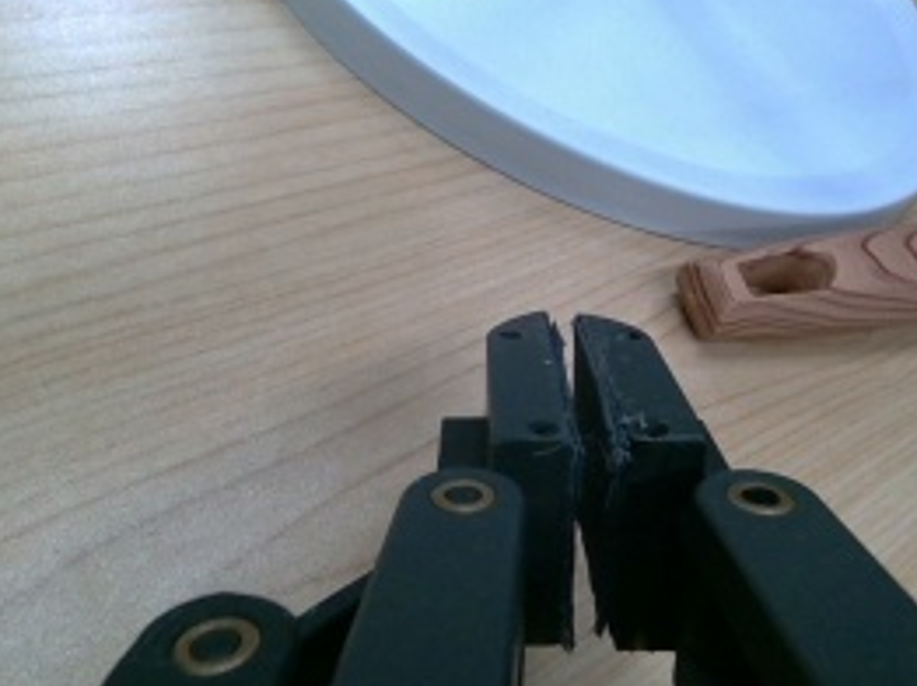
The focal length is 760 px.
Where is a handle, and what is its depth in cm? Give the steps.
Pixel: (911, 271)
Endpoints: (892, 230), (904, 320)
Size in the image = √((904 − 892)² + (320 − 230)²) = 91 px
Physical size ≈ 1.9 cm
Distance from the camera = focal length × physical size ÷ size in the image = 760 × 1.9 ÷ 91 = 15.9 cm
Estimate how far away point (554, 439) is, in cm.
7.5
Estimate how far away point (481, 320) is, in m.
0.130
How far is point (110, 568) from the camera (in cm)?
9.1
